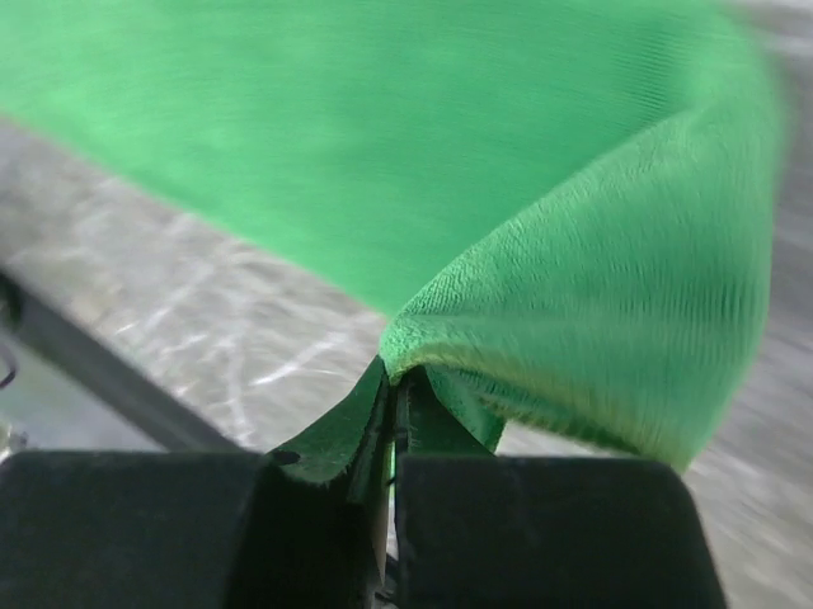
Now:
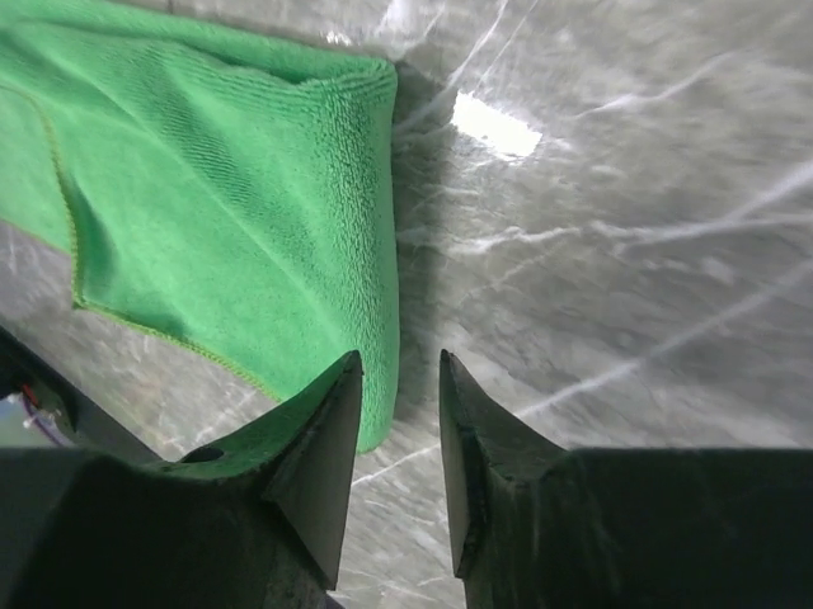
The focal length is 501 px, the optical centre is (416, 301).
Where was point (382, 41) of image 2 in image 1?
out of view
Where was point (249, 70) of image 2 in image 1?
out of view
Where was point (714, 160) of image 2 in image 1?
out of view
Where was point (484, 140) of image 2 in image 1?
out of view
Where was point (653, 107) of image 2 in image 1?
out of view
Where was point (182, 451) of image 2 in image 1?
[134, 339]
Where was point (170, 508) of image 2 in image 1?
on the gripper
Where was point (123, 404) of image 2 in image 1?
[72, 294]
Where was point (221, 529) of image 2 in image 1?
on the gripper
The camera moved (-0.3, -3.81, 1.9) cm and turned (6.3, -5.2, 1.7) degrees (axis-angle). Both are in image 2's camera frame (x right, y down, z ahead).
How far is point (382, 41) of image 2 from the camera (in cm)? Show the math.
Same point in image 1: out of view, so can't triangulate
Depth by eye: about 14.3 cm
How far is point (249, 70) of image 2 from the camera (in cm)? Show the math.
Same point in image 1: out of view, so can't triangulate
Depth by eye: about 14.4 cm
